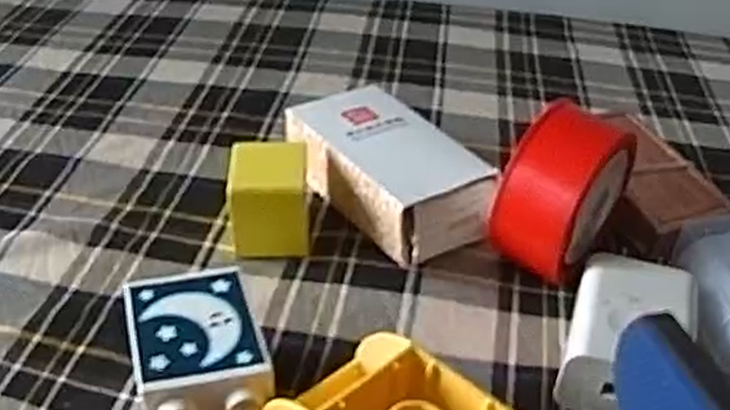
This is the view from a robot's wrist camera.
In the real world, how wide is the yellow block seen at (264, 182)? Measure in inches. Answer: 1.0
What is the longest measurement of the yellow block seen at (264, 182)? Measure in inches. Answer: 1.5
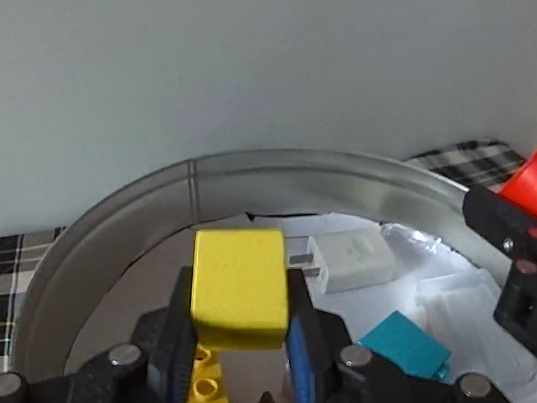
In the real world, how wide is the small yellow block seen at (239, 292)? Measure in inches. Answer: 1.0
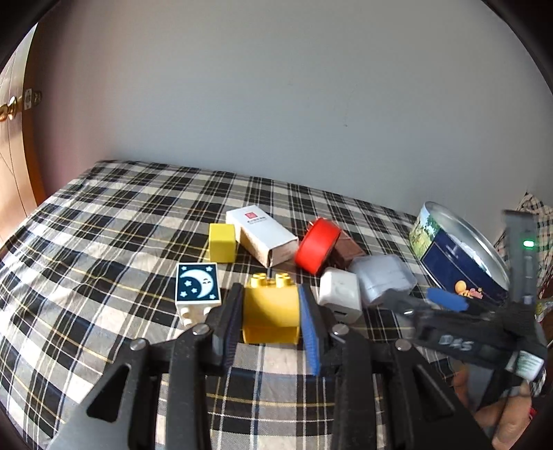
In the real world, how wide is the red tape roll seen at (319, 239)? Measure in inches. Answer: 1.1
